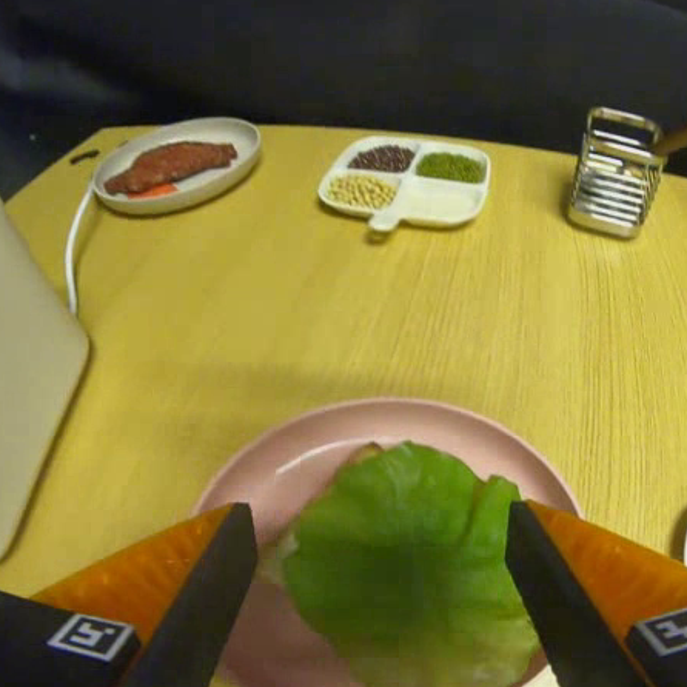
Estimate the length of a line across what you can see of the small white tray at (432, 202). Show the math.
Physical span ≈ 16.3 cm
Edge pixels: (322, 177), (487, 193)
Apparent span = √((487 − 322)² + (193 − 177)²) = 166 px
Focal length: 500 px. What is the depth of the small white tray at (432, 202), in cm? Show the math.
Distance = focal length × physical span ÷ apparent span = 500 × 16.3 ÷ 166 = 49.1 cm
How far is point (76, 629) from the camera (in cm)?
6.1
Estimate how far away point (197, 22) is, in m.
0.546
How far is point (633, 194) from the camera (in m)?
0.412
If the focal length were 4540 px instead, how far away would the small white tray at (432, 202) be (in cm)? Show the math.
Distance = focal length × physical span ÷ apparent span = 4540 × 16.3 ÷ 166 = 445.8 cm
